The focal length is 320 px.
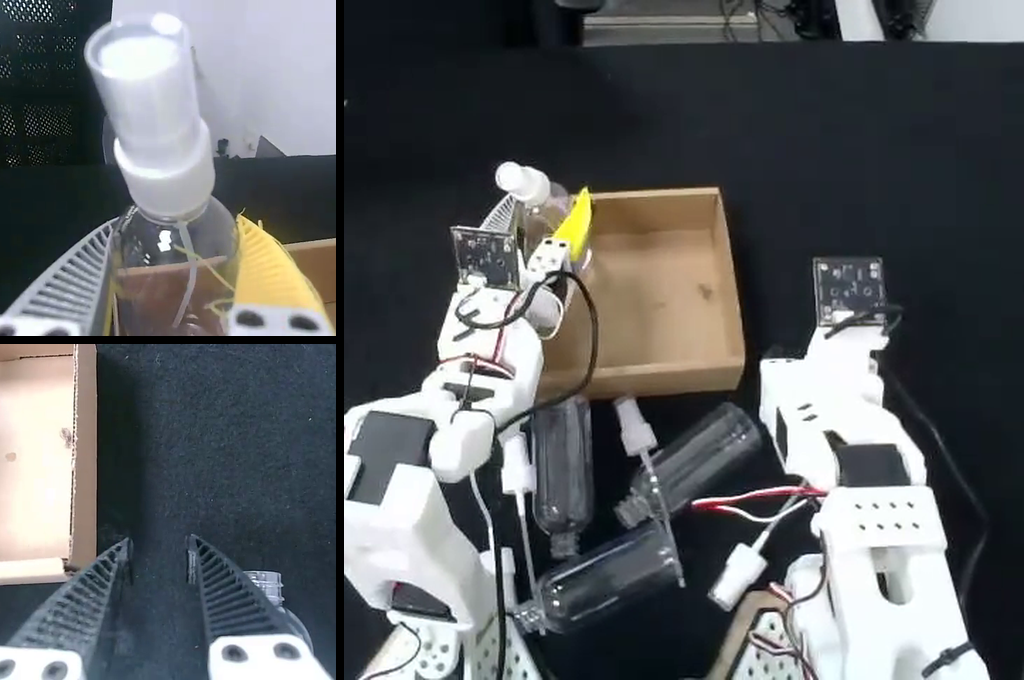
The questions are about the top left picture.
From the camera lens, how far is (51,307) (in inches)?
3.21

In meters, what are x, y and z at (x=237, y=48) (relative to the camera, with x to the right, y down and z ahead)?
(0.320, -0.549, 1.459)

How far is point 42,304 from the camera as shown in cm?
8.2

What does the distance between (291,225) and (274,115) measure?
1027mm

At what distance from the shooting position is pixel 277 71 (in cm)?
119.0

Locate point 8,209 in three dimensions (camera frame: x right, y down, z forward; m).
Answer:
(-0.139, 0.036, 0.282)

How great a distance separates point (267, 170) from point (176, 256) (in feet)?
1.06

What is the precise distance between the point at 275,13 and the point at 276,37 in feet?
0.28

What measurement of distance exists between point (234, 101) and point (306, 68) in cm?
59.0

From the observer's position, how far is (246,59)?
1.43 metres

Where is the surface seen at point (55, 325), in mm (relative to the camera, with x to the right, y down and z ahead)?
(-25, 35, 72)

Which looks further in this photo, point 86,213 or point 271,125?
point 271,125

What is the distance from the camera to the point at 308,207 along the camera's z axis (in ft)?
1.11

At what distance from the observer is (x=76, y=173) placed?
1.114ft

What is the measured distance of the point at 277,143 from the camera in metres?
1.26

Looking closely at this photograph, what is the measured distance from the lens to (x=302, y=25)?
3.335ft

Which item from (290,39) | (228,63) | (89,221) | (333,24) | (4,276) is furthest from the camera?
(228,63)

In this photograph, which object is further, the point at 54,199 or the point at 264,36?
the point at 264,36

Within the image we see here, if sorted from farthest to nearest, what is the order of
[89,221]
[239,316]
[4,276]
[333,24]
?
[333,24] > [89,221] > [4,276] > [239,316]

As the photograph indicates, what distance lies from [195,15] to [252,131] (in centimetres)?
62.8

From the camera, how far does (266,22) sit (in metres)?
1.23

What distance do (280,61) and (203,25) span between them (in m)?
0.54

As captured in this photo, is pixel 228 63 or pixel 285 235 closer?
pixel 285 235
